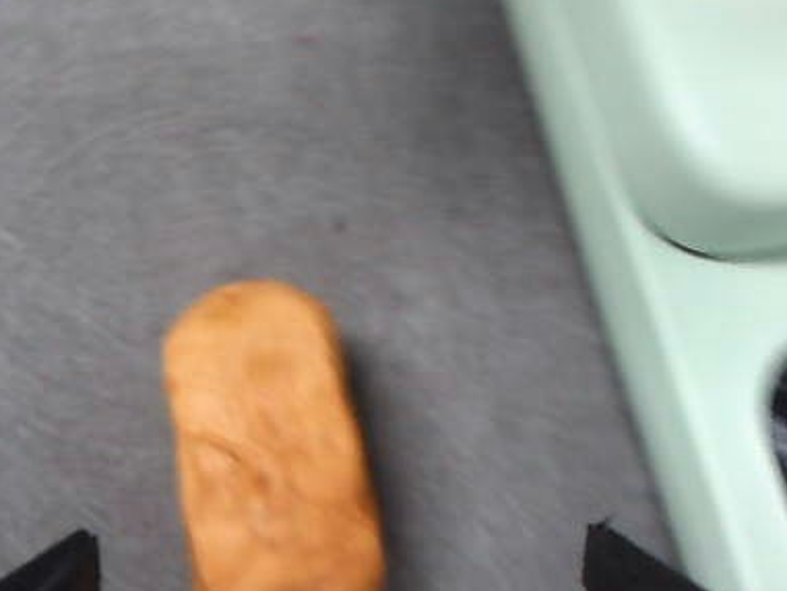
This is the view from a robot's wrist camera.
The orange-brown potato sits 10.4 cm from the gripper's fingertips.
